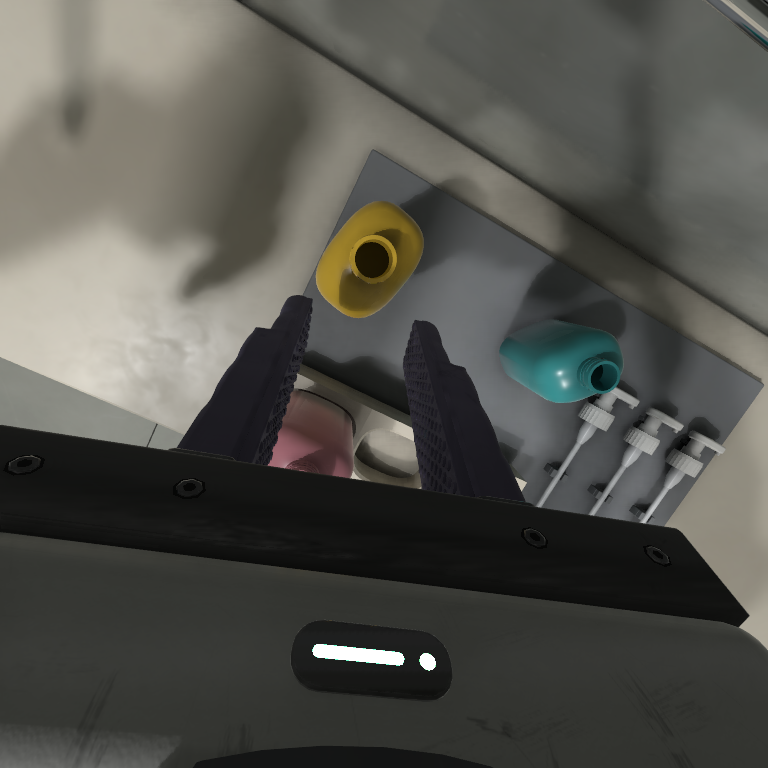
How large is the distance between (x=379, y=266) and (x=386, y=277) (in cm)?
16.3

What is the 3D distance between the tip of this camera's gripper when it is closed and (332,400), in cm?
16.8

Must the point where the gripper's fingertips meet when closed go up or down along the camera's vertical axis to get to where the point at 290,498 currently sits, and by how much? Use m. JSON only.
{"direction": "down", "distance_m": 0.043}

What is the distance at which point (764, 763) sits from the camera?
0.168 feet

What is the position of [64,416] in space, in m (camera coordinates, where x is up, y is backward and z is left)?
(-0.088, -1.189, 0.865)

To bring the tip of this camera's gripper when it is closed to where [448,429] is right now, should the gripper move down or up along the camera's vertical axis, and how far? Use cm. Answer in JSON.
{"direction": "down", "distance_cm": 3.7}

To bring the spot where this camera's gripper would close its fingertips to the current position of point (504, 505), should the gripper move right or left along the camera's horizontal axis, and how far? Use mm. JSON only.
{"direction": "right", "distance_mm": 34}

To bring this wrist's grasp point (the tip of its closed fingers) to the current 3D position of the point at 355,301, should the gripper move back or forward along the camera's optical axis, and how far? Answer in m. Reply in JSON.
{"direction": "forward", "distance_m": 0.039}

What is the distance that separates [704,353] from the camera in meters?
0.43

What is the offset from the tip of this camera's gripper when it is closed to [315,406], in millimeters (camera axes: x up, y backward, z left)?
(-42, -139, 42)

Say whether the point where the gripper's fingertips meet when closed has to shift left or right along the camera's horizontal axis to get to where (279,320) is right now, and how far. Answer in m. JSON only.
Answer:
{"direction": "left", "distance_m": 0.028}

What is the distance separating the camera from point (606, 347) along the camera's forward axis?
0.32 m

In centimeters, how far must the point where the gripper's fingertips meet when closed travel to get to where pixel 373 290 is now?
4.4

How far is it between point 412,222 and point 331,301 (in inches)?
2.48

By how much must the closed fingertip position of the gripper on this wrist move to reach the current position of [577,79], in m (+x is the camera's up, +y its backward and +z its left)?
(0.135, -0.024, -0.113)

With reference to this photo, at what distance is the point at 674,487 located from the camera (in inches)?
18.32

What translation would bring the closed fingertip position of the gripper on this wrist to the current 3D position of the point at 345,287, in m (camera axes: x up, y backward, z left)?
(0.029, -0.034, 0.010)

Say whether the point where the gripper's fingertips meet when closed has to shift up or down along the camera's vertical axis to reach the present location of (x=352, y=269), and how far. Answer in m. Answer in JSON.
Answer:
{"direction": "up", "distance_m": 0.035}

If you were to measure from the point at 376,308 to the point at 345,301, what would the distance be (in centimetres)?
1.9

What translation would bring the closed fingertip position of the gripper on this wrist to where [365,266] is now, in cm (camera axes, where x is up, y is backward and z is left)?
(7.7, -17.3, 0.5)
